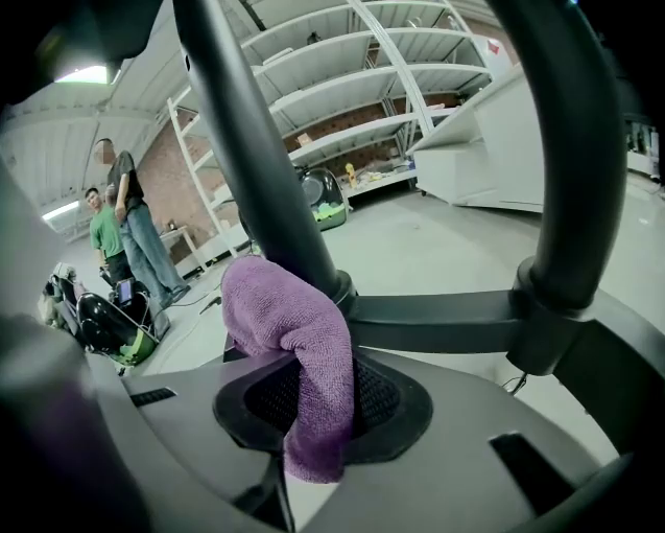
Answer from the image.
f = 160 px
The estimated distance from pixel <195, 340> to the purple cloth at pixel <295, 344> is 60 centimetres.
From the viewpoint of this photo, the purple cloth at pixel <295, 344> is 8 centimetres away.
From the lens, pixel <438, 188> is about 70 centimetres away.
